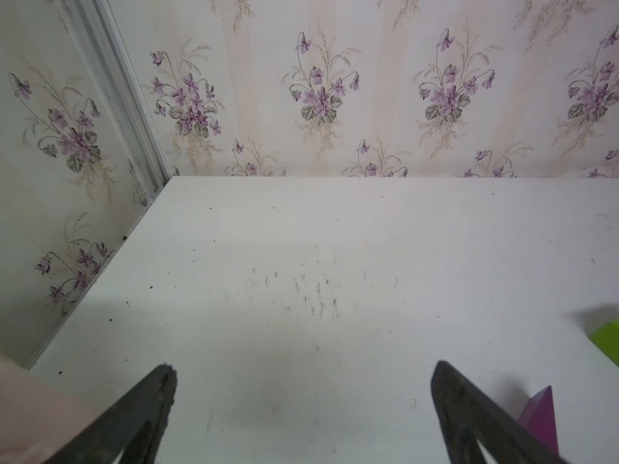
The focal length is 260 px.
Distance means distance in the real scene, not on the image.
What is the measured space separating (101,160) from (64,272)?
0.169 m

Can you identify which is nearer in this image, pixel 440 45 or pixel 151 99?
pixel 440 45

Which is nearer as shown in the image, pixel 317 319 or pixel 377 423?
pixel 377 423

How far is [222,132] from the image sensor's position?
472mm

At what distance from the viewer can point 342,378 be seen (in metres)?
0.239

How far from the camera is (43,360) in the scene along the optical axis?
25.2 cm

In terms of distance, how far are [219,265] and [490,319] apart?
31.5cm

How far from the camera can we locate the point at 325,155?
49.4 cm

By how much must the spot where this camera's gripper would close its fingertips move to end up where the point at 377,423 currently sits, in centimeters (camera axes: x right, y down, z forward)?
(5.7, 9.6, 11.8)

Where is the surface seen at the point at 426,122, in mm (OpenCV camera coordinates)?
(202, -178, 454)

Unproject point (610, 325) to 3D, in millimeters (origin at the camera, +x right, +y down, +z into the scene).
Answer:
(274, 80, 245)

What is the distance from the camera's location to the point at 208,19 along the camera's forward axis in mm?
373

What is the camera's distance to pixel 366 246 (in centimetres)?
35.6

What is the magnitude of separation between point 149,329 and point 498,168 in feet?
2.004

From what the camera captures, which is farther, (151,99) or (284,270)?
(151,99)

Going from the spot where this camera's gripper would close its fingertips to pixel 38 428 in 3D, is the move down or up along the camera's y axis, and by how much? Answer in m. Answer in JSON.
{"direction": "down", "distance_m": 0.056}

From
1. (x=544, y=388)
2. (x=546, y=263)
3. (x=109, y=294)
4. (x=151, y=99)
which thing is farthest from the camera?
(x=151, y=99)

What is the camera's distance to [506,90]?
423 millimetres

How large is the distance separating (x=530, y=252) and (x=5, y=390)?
49.6 centimetres

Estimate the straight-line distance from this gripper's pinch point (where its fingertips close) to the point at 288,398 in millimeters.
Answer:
158

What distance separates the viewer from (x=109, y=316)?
28.5cm

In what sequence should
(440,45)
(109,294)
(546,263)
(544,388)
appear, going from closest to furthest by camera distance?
(544,388)
(109,294)
(546,263)
(440,45)

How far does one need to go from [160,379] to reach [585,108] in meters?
0.657

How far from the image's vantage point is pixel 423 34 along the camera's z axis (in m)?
0.380

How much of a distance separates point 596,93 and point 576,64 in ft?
0.215

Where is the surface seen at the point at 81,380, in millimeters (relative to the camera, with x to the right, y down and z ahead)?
(-212, 129, 239)

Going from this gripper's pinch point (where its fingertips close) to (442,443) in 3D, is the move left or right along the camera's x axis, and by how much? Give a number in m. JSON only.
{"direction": "right", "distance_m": 0.105}
